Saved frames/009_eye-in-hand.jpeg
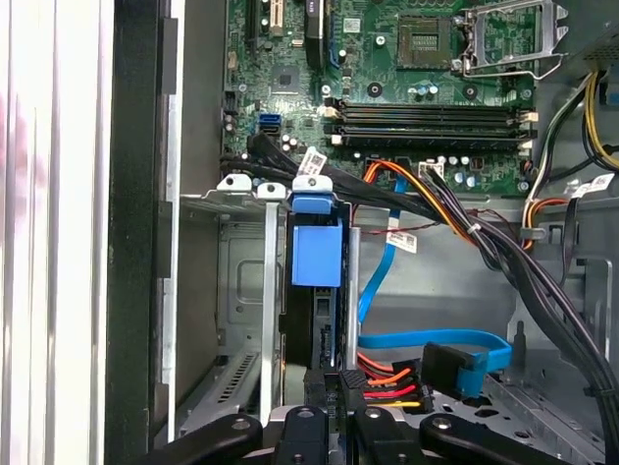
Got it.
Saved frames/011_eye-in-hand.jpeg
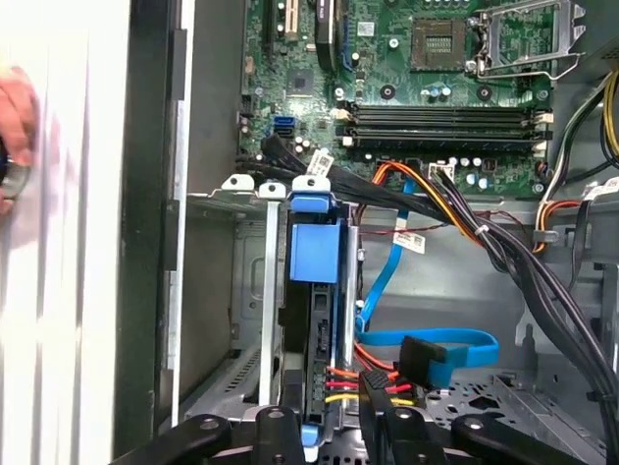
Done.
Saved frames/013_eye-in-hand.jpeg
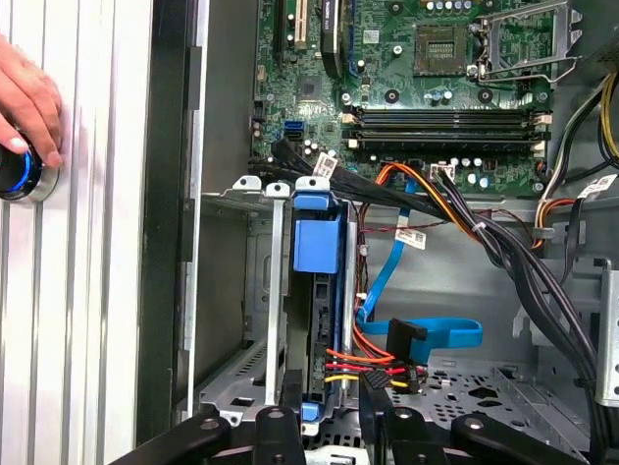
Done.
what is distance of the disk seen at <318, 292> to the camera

20.2 centimeters

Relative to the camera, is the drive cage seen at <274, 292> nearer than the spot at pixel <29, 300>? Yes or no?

yes

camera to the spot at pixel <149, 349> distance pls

19.1 centimeters

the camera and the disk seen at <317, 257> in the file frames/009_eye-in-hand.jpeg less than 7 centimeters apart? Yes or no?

no

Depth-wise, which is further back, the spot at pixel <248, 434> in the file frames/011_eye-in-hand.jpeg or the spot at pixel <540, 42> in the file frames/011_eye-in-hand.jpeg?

the spot at pixel <540, 42> in the file frames/011_eye-in-hand.jpeg

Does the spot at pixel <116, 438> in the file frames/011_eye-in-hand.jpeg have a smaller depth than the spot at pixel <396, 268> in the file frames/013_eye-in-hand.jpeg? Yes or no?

yes

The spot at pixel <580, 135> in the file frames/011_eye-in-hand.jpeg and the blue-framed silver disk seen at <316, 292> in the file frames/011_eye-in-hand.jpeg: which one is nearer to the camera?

the blue-framed silver disk seen at <316, 292> in the file frames/011_eye-in-hand.jpeg

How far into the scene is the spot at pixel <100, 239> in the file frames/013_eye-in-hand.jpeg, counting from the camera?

38.9 centimeters

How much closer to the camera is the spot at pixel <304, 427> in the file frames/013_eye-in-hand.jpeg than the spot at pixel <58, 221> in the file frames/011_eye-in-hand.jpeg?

17.0 centimeters

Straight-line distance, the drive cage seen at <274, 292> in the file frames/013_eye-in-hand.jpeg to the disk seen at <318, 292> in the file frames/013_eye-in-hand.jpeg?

2.2 centimeters

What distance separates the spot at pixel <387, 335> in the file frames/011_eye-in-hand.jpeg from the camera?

22.2 centimeters

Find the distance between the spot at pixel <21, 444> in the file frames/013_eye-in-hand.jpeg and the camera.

39.9 centimeters

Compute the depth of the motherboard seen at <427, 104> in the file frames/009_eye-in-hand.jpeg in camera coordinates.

30.2 centimeters

